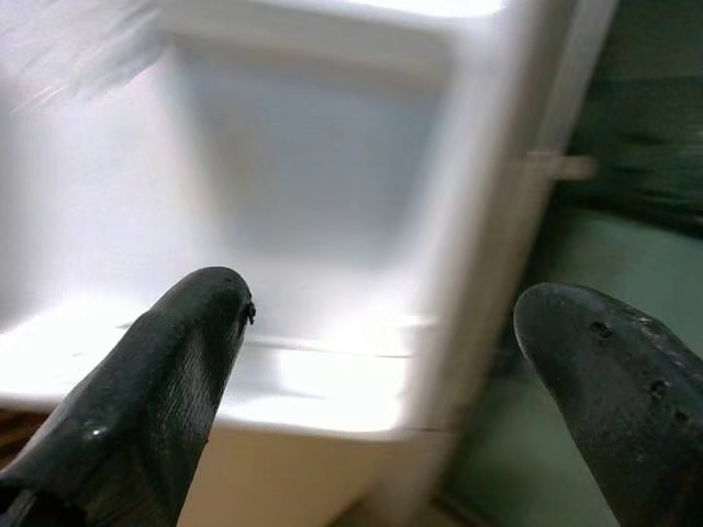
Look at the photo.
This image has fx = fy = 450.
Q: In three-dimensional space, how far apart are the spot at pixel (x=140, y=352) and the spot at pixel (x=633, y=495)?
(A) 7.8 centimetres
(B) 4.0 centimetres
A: A
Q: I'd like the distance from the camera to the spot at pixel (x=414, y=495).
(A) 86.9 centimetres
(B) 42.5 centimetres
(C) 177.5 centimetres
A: A
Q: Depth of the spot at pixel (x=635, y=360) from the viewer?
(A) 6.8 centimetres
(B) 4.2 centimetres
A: A
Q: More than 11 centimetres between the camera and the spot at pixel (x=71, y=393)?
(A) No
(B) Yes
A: A
